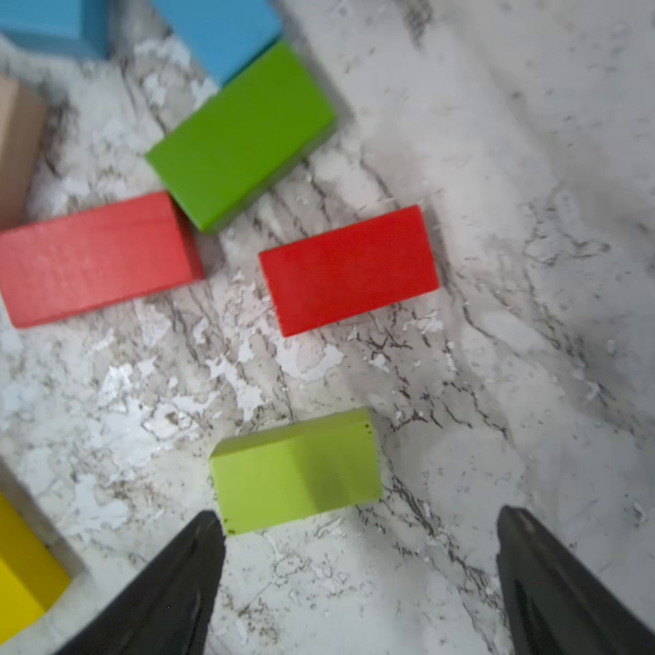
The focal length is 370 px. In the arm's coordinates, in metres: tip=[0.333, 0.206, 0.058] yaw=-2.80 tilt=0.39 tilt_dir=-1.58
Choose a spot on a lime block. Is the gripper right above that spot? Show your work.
Lime block: at (296, 471)
Going straight down, the gripper lands at: (338, 459)
Offset right in the image ~ -0.015 m
Offset up in the image ~ -0.003 m
Image right, in the arm's axes = (cos(yaw), sin(yaw)) = (cos(-2.80), sin(-2.80)) = (-0.942, -0.335)
Image up, in the arm's axes = (-sin(yaw), cos(yaw)) = (0.335, -0.942)
Move = offset right * image right + offset up * image up = -0.015 * (-0.942, -0.335) + (-0.003) * (0.335, -0.942) = (0.013, 0.008) m
New position = tip + move = (0.333, 0.206) + (0.013, 0.008) = (0.346, 0.214) m
Distance to move = sqrt(0.013**2 + 0.008**2) = 0.015 m
Lined up (within 0.02 m)? 0.015 < 0.02, so yes
